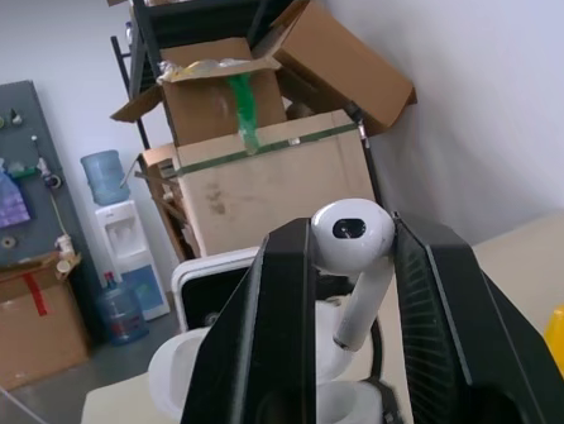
Of the surface at (288, 185) and the surface at (412, 276), which one is farther from the camera?
The surface at (288, 185) lies farther out.
Of the surface at (177, 148) and the surface at (262, 303), which one is farther from the camera?
The surface at (177, 148) lies farther out.
Of the surface at (224, 106) and the surface at (342, 208), which one is farther from the camera?
The surface at (224, 106) lies farther out.
